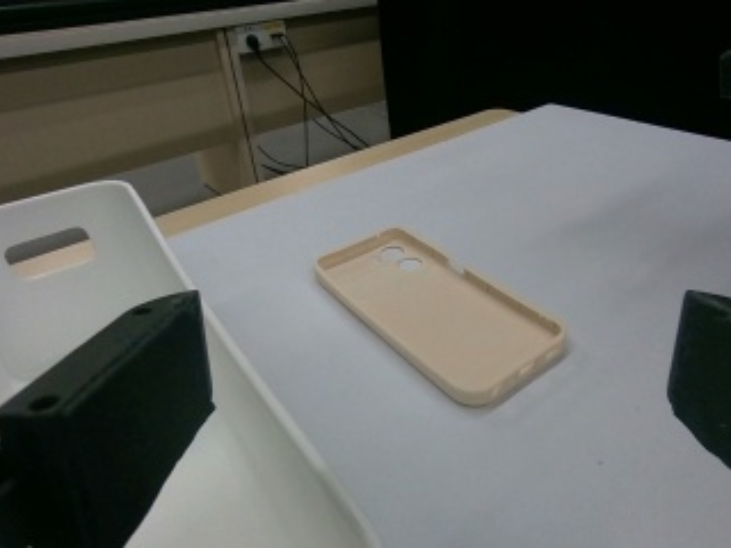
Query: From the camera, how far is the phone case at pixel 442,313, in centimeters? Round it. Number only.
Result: 31
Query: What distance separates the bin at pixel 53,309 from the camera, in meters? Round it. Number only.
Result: 0.29
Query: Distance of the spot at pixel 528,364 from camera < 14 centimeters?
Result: No.
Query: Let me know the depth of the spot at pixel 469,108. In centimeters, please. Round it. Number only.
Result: 147
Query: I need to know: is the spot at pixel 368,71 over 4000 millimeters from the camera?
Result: No.
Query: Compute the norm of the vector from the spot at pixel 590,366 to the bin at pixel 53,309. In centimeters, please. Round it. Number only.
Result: 30
